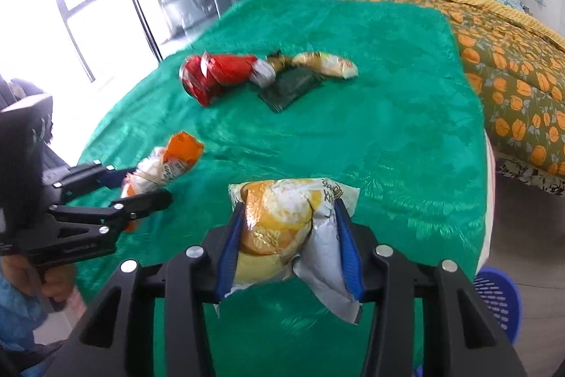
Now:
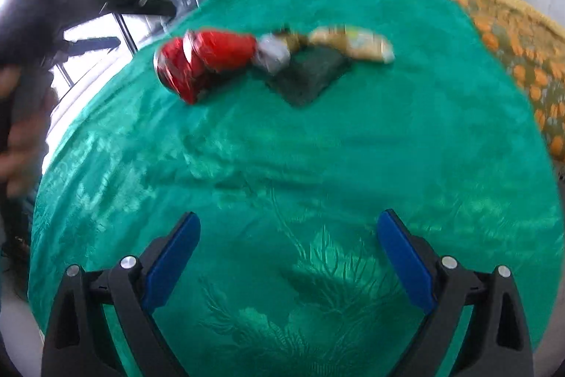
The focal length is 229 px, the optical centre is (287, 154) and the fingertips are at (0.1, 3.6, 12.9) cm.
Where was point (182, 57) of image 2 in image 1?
[200, 72]
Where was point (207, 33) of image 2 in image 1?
[217, 57]
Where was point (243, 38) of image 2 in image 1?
[244, 60]
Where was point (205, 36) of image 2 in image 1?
[216, 59]
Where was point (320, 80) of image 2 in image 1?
[292, 93]
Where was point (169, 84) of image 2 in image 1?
[190, 91]
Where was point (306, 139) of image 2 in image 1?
[274, 131]
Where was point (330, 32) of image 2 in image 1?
[308, 55]
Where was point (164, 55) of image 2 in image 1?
[187, 69]
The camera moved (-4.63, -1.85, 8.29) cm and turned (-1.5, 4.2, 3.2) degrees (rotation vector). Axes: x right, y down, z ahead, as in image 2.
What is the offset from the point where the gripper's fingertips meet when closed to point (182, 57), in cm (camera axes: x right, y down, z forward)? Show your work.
Same point in image 1: (200, 72)
Lens distortion: too large to triangulate
Depth: about 19.3 cm
Right of the camera: about -10.4 cm
Down from the camera: about -9.6 cm
Offset = (right, down, depth) - fingertips = (-10.4, -9.6, 19.3) - (0.1, 3.6, 12.9) = (-10.5, -13.2, 6.4) cm
Between the fingers? no
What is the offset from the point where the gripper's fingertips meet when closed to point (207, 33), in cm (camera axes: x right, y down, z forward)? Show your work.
Same point in image 1: (217, 57)
Lens distortion: too large to triangulate
Depth: about 17.9 cm
Right of the camera: about -7.4 cm
Down from the camera: about -11.1 cm
Offset = (right, down, depth) - fingertips = (-7.4, -11.1, 17.9) - (0.1, 3.6, 12.9) = (-7.5, -14.7, 5.0) cm
Between the fingers? no
